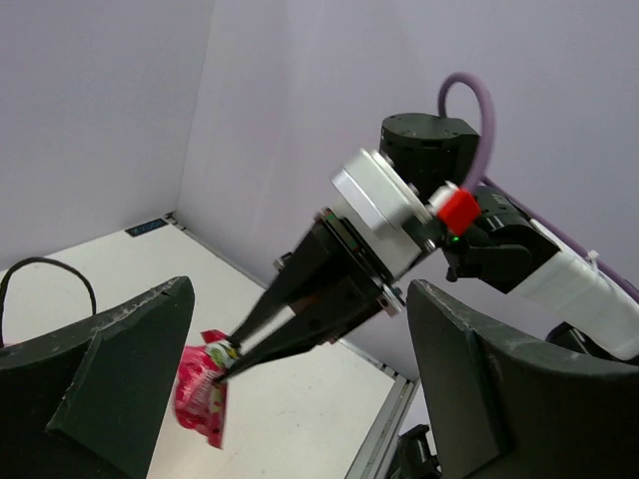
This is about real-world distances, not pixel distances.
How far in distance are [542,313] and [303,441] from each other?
1.525ft

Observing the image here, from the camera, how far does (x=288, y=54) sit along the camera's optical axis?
2.459 feet

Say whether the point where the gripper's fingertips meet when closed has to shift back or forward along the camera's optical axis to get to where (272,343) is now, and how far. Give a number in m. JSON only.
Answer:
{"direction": "forward", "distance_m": 0.105}

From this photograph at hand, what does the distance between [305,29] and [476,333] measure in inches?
29.55

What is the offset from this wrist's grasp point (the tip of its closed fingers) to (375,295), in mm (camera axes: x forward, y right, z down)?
(81, 43, 14)

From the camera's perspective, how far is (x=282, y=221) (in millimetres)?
893

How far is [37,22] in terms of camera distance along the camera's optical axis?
570 mm

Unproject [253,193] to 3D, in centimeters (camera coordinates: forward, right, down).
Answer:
(90.7, -13.6, -11.6)

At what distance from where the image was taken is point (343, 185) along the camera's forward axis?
20.1 cm

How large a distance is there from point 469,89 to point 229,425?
658mm

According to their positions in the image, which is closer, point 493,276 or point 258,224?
point 493,276

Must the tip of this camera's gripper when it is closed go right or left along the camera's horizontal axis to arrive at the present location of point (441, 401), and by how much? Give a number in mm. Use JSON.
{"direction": "right", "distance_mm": 42}

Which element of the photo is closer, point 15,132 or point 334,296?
point 334,296

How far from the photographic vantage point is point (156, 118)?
0.83 m

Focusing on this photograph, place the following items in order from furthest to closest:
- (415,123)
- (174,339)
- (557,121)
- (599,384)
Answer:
1. (557,121)
2. (415,123)
3. (174,339)
4. (599,384)

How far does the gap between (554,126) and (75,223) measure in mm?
890

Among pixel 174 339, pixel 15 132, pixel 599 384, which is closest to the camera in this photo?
pixel 599 384

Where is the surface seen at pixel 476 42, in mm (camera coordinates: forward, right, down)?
(585, 249, -303)

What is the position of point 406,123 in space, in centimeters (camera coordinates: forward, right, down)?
(28.3, 6.9, -8.7)

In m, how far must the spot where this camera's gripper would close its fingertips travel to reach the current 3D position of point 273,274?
0.82

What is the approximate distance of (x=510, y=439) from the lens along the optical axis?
7.2cm

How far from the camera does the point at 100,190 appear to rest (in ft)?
2.67

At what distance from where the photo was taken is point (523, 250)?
29.3 cm

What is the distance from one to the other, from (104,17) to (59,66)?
0.11 meters

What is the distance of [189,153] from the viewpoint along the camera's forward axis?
0.96m

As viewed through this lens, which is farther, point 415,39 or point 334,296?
point 415,39

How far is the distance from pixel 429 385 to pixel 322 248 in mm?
125
